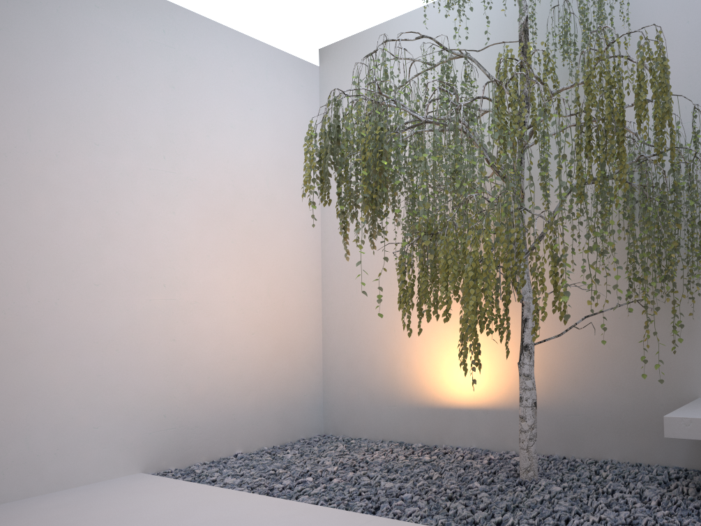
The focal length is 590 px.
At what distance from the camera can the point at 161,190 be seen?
178 inches

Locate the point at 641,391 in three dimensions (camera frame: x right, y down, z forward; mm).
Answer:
(1722, 771, 3198)

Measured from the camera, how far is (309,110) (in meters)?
5.46

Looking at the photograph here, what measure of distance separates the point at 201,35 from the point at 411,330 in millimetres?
3156

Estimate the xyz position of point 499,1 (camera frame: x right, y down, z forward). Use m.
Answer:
(1.01, -1.87, 4.20)

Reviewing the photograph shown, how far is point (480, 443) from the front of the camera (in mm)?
4027

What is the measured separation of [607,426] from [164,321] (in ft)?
10.00

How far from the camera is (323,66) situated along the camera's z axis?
5541 millimetres

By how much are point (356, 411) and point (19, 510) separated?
220 cm

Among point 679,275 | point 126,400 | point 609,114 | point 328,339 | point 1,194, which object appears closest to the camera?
point 609,114

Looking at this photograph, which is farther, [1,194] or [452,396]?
[452,396]

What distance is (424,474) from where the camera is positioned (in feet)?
11.3

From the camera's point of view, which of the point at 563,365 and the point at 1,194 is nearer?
the point at 563,365

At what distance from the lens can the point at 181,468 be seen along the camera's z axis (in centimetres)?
440

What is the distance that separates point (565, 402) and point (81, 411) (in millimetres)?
2957

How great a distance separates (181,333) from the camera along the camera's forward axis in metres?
4.50

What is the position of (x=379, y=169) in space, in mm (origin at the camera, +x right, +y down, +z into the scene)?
(126, -424, 2760)

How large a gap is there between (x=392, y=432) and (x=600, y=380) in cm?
184

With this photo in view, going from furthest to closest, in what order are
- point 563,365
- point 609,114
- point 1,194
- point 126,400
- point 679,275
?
point 126,400, point 1,194, point 563,365, point 679,275, point 609,114

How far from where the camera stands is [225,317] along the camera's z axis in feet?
15.5

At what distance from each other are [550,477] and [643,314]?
1112mm

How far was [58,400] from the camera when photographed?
398 centimetres

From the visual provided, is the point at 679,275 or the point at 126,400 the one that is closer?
the point at 679,275
